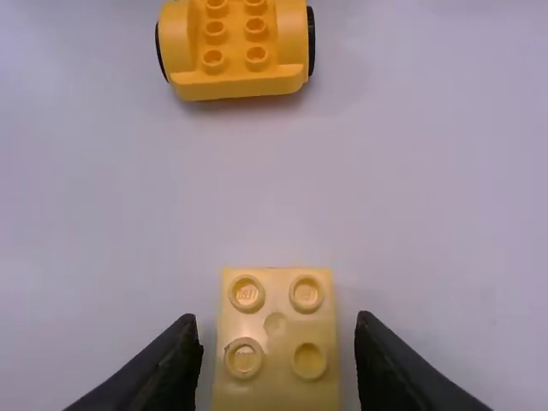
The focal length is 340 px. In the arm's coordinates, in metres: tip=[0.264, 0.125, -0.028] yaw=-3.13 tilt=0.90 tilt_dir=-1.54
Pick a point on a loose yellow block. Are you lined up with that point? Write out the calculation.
Loose yellow block: at (276, 342)
Going straight down, the gripper lands at: (277, 332)
Gap right in the picture ≈ 0.001 m
Gap up in the picture ≈ -0.003 m
Picture right, in the arm's axes = (cos(yaw), sin(yaw)) = (cos(-3.13), sin(-3.13)) = (-1.000, -0.012)
Picture up, in the arm's axes = (-sin(yaw), cos(yaw)) = (0.012, -1.000)
Move = gap right × picture right + gap up × picture up = 0.001 × (-1.000, -0.012) + (-0.003) × (0.012, -1.000) = (-0.001, 0.003) m
Target = tip + move = (0.264, 0.125) + (-0.001, 0.003) = (0.263, 0.128) m
Length of the move = √((-0.001)² + 0.003²) = 0.003 m
Lined up (within 0.02 m)? 0.003 < 0.02, so yes
